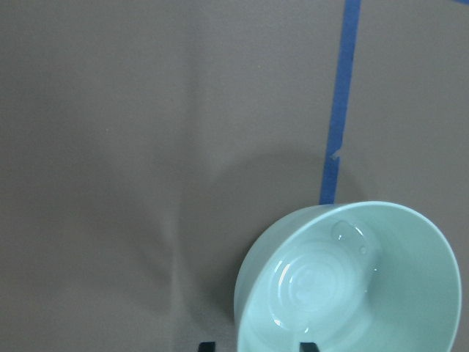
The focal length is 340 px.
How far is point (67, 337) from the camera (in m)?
0.169
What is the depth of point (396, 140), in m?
0.207
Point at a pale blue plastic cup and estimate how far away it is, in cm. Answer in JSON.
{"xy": [357, 276], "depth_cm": 20.6}
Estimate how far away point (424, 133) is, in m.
0.211
